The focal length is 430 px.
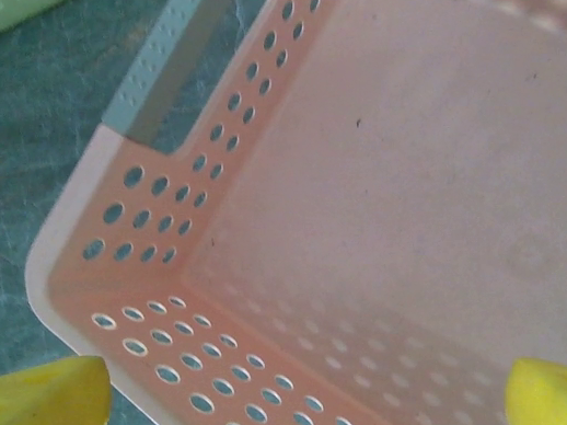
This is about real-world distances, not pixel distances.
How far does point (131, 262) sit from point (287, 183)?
79 millimetres

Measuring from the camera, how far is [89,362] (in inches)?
3.44

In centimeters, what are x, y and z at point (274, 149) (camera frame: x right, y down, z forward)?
(-0.4, -3.1, 21.4)

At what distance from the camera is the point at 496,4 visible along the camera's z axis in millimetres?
191

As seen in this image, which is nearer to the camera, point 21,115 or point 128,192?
point 128,192

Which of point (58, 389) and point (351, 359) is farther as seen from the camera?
point (351, 359)

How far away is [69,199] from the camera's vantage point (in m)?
0.144

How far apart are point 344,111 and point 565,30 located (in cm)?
10.3

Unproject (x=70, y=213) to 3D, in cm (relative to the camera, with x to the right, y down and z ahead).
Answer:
(-7.0, 0.0, 14.3)

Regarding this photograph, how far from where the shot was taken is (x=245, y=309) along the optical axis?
0.685ft

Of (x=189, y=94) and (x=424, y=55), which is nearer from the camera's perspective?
(x=424, y=55)

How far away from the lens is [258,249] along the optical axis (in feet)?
0.691

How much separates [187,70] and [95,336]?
0.094 m

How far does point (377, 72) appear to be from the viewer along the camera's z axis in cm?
20.4

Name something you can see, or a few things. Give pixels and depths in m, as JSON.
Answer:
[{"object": "pink basket", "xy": [390, 232], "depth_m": 0.194}]

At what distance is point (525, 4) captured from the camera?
0.184 metres

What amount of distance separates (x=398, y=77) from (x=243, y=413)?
6.28 inches

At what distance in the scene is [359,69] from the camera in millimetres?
206
